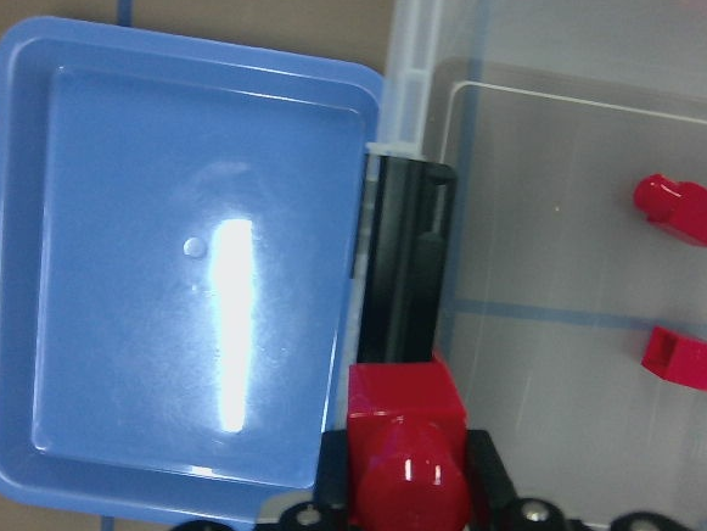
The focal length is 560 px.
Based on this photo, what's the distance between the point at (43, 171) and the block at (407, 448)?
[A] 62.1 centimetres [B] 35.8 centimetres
[B]
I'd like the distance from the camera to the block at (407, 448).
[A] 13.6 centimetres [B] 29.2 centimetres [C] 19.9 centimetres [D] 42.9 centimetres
[A]
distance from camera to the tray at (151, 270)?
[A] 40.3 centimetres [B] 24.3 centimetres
[A]
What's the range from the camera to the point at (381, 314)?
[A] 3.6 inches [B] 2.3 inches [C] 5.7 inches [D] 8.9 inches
[D]
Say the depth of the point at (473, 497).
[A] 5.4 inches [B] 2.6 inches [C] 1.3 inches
[A]
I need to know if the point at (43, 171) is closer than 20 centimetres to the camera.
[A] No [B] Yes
[A]
